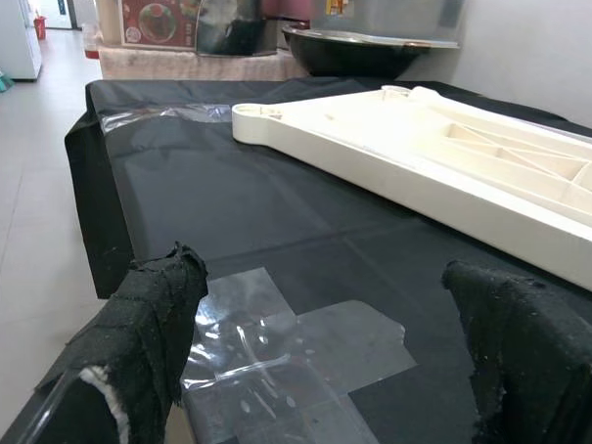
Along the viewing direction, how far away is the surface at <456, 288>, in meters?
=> Somewhere near 0.099 meters.
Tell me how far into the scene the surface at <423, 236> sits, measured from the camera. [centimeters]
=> The surface at <423, 236> sits about 31.8 centimeters away.
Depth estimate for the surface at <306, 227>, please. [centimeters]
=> 31.2 centimeters, roughly.
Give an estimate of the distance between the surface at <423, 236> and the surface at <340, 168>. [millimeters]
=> About 115 millimeters, straight-line.
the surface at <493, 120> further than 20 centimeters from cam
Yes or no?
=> Yes
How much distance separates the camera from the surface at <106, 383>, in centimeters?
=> 5.9 centimeters or so.
